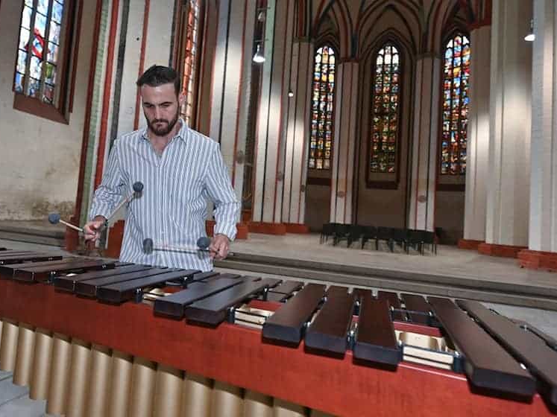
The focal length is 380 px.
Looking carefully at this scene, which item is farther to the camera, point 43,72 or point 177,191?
point 43,72

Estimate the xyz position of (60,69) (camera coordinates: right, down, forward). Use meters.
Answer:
(-6.06, -3.85, 10.60)

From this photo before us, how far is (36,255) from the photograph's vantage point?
6.03ft

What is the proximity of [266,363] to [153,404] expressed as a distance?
547 mm

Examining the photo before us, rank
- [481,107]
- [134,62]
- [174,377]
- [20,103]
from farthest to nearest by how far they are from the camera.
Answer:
[481,107], [20,103], [134,62], [174,377]

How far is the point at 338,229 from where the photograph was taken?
397 inches

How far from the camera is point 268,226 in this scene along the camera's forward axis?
493 inches

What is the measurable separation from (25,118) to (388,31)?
1649 centimetres

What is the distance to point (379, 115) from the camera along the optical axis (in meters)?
19.2

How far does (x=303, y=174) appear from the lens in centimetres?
1527

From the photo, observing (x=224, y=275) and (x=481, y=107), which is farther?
(x=481, y=107)

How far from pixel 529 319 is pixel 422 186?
1322cm

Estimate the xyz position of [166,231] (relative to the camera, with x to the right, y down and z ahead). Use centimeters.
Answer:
(-59, 12, 202)

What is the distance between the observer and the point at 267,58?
11.3 metres

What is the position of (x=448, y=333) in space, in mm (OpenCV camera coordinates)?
(481, 353, 1083)

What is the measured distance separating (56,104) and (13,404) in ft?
35.8

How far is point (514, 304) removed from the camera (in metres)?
4.37

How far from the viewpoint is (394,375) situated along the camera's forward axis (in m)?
0.90

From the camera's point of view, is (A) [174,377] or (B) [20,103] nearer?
(A) [174,377]

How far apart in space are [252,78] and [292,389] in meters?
11.6

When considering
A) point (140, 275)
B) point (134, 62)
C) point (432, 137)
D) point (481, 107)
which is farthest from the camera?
point (432, 137)

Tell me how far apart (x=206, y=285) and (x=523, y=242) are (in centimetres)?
944

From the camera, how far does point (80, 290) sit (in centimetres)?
131
